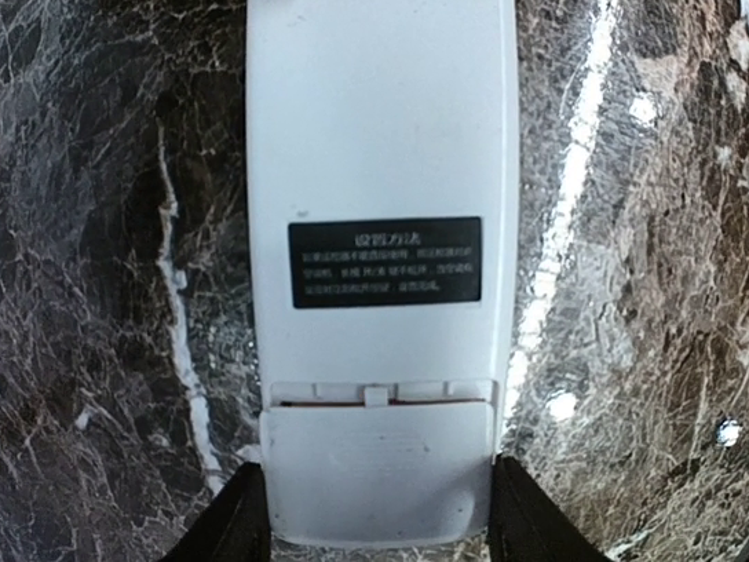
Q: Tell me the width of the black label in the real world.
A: 1.6 cm
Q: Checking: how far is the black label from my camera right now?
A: 8.8 cm
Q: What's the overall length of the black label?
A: 3.6 cm
